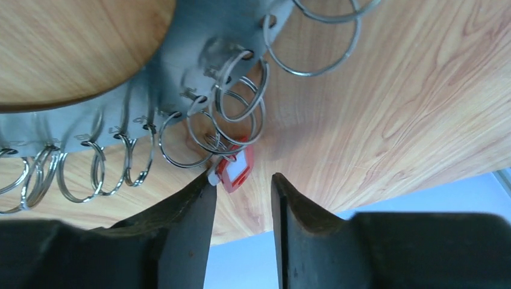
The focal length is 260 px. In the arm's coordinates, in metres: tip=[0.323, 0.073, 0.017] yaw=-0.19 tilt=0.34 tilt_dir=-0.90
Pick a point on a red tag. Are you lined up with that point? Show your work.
Red tag: pixel (233, 171)
Going straight down, the gripper lands at: (242, 174)
Error right in the image ≈ -0.005 m
Error up in the image ≈ 0.017 m
Image right, in the arm's axes = (cos(yaw), sin(yaw)) = (cos(-0.19), sin(-0.19)) = (0.982, -0.189)
Image up, in the arm's axes = (-sin(yaw), cos(yaw)) = (0.189, 0.982)
Move = error right * image right + error up * image up = -0.005 * (0.982, -0.189) + 0.017 * (0.189, 0.982) = (-0.002, 0.018) m
Goal = tip + move = (0.323, 0.073) + (-0.002, 0.018) = (0.321, 0.091) m
Distance to move = sqrt((-0.002)^2 + 0.018^2) = 0.018 m
Lined up (within 0.02 m)? 0.018 < 0.02, so yes
